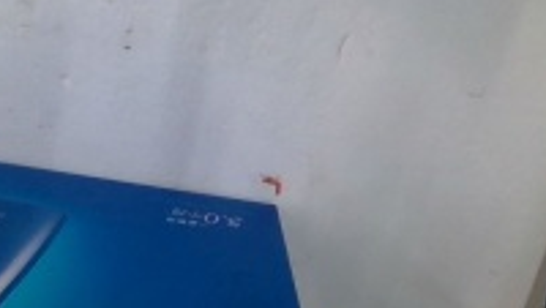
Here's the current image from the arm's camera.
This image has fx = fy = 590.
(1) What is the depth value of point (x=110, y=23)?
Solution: 25.6 cm
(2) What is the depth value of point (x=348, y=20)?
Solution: 26.7 cm
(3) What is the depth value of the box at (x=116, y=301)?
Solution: 18.1 cm
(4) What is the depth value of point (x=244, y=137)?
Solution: 27.8 cm
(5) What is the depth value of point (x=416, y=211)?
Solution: 29.8 cm
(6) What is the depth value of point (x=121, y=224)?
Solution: 23.2 cm
